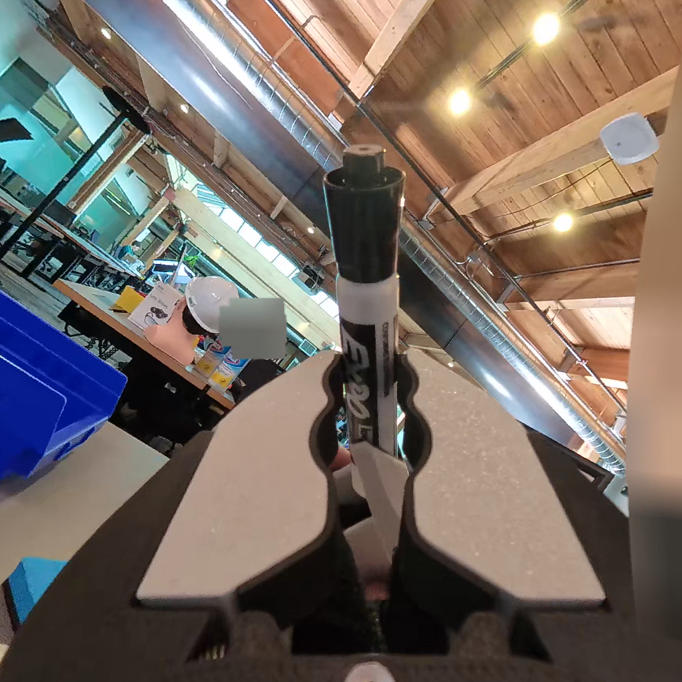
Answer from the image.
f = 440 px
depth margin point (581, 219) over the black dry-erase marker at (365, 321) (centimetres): 348
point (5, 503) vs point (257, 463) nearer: point (257, 463)
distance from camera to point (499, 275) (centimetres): 479
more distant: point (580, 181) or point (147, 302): point (580, 181)
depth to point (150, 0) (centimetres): 414
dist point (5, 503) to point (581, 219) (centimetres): 409
